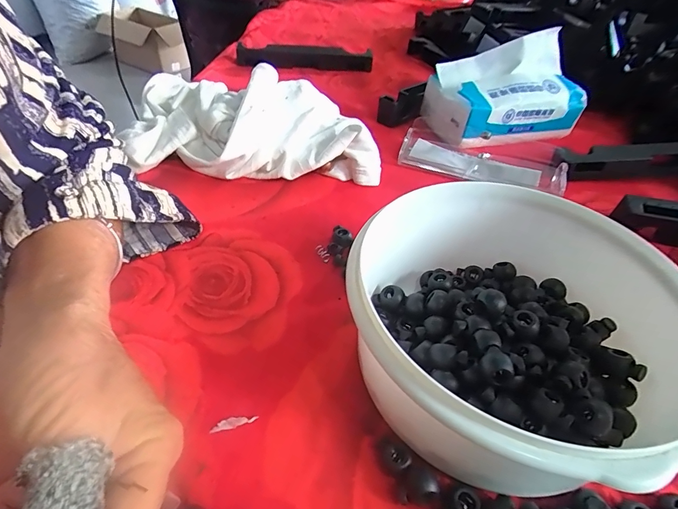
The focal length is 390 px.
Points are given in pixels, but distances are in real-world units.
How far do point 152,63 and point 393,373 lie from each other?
1.86 m

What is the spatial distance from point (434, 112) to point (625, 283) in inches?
11.10

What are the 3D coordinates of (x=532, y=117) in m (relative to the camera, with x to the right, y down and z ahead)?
(0.204, -0.145, 0.412)

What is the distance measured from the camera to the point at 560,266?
24.2cm

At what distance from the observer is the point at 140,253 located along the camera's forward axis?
278mm

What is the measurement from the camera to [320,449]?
19.6 centimetres

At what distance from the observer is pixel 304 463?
191 millimetres

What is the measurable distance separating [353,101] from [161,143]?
0.24 meters

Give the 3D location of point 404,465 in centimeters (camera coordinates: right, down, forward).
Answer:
(3.1, 9.8, 18.2)

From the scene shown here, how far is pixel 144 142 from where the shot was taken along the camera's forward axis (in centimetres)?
35.1

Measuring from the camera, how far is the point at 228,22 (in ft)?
2.67

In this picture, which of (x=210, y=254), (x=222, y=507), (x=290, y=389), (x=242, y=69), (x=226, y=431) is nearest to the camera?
(x=222, y=507)

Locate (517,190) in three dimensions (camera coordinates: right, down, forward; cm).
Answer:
(10.8, -3.9, 23.6)

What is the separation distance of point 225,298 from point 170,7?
2.21 metres

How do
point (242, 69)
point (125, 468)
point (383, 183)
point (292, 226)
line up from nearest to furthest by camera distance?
point (125, 468)
point (292, 226)
point (383, 183)
point (242, 69)

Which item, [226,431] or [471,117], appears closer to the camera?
[226,431]

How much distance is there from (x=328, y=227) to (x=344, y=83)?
12.17 inches

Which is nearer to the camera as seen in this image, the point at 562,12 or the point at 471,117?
the point at 471,117

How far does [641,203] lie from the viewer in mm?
315

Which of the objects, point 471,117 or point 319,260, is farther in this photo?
point 471,117

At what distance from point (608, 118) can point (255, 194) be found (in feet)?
1.45

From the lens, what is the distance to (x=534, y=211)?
238 mm

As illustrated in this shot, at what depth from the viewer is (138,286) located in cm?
26.2
